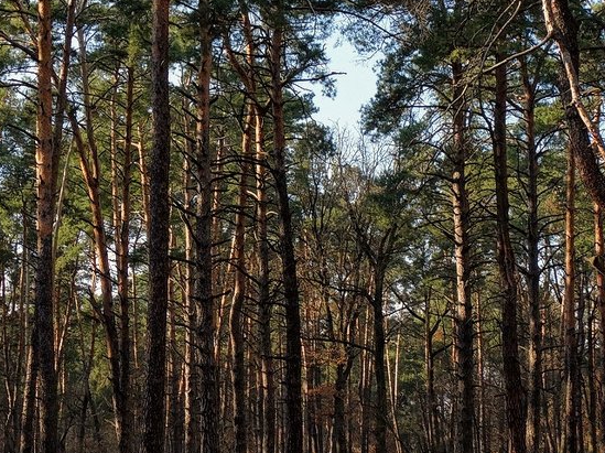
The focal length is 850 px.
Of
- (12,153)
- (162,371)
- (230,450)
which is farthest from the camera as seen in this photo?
(230,450)

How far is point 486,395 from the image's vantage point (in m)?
48.6

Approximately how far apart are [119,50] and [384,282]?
1941cm

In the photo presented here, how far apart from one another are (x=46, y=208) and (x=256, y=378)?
3373 cm

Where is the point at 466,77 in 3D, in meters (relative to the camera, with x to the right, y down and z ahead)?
(2.28, -2.06, 11.76)

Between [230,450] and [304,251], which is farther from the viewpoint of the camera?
[230,450]

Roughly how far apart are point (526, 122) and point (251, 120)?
7.84 metres

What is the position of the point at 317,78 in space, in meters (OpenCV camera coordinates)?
(0.40, -3.78, 21.81)

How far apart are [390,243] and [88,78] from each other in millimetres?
13526

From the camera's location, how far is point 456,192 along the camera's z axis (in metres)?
22.8

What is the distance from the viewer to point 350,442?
5437cm

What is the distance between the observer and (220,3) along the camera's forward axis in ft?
56.3

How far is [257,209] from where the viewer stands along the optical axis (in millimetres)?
27651

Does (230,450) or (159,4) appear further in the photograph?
(230,450)

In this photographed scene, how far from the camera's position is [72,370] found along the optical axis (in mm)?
59299

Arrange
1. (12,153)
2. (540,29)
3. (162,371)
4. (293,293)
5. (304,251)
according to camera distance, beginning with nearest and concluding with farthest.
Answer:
(162,371) < (540,29) < (293,293) < (12,153) < (304,251)

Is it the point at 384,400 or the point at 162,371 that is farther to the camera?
the point at 384,400

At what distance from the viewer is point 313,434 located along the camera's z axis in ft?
178

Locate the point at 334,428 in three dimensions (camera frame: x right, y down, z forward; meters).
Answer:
(1.78, 11.13, 46.64)

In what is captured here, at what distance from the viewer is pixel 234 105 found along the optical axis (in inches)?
995

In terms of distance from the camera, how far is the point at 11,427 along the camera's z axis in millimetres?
46396

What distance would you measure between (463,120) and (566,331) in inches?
254

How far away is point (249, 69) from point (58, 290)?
16.5 m
